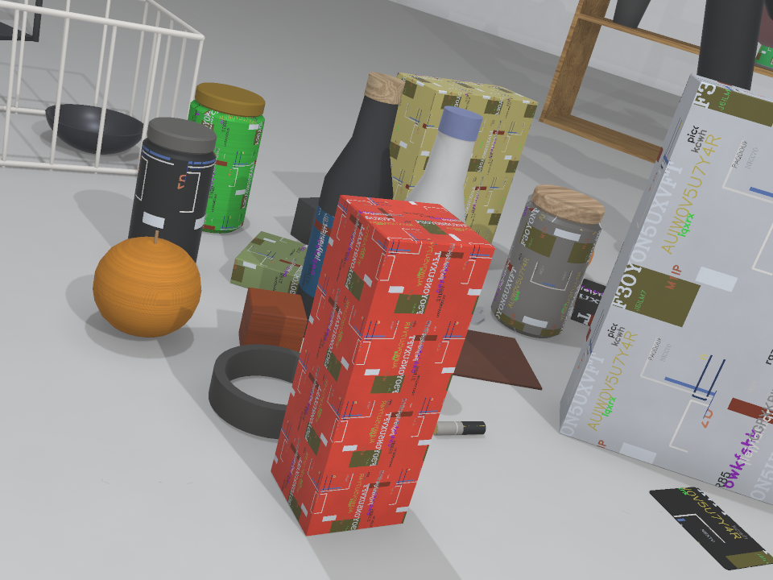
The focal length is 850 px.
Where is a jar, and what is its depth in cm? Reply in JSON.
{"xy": [174, 182], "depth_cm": 74.1}
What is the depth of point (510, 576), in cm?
53.0
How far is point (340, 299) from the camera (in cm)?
48.4
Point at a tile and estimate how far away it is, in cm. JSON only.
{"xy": [494, 361], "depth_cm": 80.0}
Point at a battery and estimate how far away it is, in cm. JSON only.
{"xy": [460, 428], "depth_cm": 66.1}
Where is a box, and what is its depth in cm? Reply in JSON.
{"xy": [377, 361], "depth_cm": 47.4}
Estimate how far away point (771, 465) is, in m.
0.683
